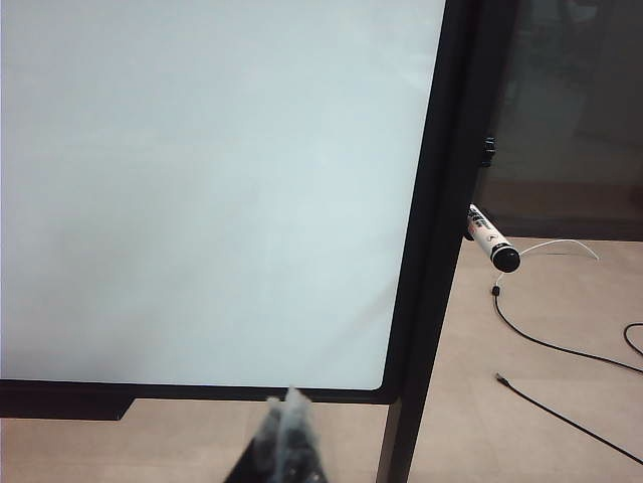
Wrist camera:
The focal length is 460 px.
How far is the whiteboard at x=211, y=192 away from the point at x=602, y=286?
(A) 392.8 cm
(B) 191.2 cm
B
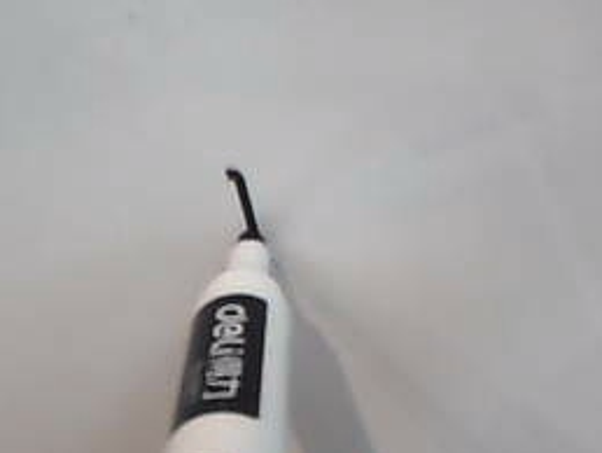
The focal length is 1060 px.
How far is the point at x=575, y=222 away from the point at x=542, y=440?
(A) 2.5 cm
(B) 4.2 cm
B
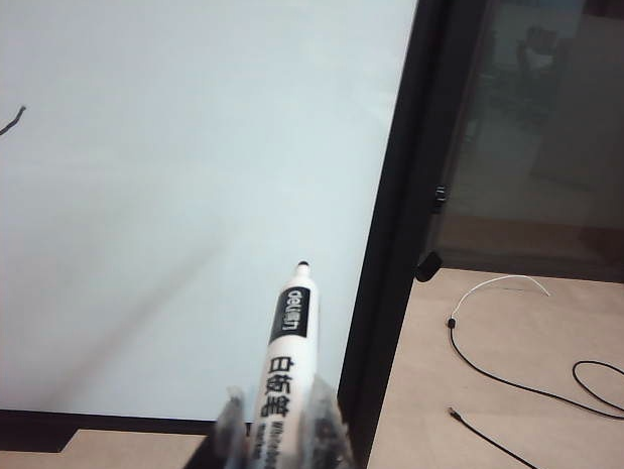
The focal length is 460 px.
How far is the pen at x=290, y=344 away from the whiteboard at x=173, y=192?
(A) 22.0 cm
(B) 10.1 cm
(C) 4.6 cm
A
